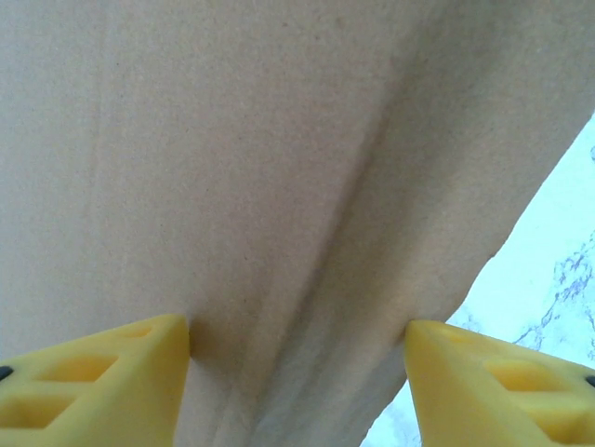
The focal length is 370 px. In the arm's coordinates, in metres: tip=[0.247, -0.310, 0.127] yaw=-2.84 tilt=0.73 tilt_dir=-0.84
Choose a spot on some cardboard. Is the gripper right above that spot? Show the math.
Cardboard: at (300, 176)
Going straight down, the gripper lands at: (299, 335)
Gap right in the image ≈ 0.010 m
Gap up in the image ≈ 0.036 m
Image right, in the arm's axes = (cos(yaw), sin(yaw)) = (cos(-2.84), sin(-2.84)) = (-0.955, -0.297)
Image up, in the arm's axes = (-sin(yaw), cos(yaw)) = (0.297, -0.955)
Move = gap right · image right + gap up · image up = 0.010 · (-0.955, -0.297) + 0.036 · (0.297, -0.955) = (0.001, -0.037) m
Goal = tip + move = (0.247, -0.310) + (0.001, -0.037) = (0.248, -0.347) m
Distance to move = √(0.001² + (-0.037)²) = 0.037 m
Lined up (within 0.02 m)? 0.037 ≥ 0.02, so no
